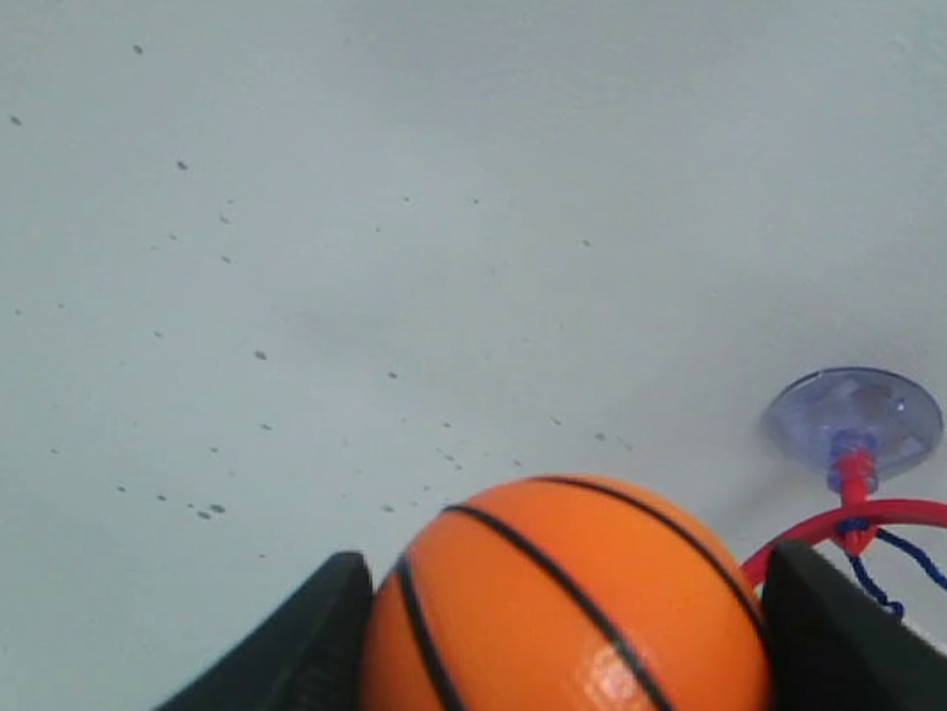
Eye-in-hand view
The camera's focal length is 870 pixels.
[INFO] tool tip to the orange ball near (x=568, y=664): 2.2 centimetres.
